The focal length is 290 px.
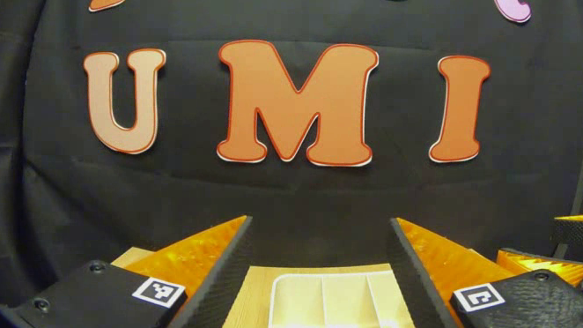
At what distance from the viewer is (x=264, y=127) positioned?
2.179 ft

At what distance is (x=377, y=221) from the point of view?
2.369 ft

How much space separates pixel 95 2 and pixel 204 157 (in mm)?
698

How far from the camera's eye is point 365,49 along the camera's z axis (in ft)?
1.933

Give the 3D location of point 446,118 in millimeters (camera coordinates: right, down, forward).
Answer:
(387, -115, 617)

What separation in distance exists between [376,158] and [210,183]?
16.95 inches

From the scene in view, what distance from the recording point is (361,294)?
1.618 ft

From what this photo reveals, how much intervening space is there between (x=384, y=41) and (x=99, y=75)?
81.8 centimetres

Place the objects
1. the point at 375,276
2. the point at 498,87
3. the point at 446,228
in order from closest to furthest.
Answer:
the point at 375,276
the point at 498,87
the point at 446,228

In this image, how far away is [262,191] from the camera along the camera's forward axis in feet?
2.339

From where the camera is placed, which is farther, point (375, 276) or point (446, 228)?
point (446, 228)

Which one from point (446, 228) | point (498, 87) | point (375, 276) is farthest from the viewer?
point (446, 228)

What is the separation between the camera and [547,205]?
670 mm

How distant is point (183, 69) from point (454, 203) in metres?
0.828

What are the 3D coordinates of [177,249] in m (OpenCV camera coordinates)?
(-0.050, 0.045, 0.113)

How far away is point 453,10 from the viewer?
21.43 inches

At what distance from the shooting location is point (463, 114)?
0.610 meters

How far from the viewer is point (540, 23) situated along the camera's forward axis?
0.512m

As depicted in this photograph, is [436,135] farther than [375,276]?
Yes

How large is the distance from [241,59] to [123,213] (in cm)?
67.0

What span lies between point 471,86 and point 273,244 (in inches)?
28.29

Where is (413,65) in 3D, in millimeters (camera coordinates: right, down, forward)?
(293, -260, 590)

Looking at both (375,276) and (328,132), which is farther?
(328,132)
